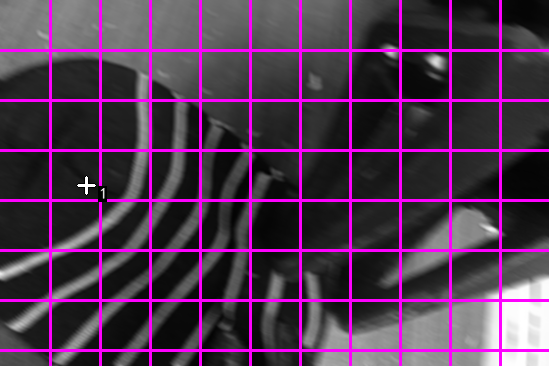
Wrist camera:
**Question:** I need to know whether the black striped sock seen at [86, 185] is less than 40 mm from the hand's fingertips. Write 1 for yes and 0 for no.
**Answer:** 0

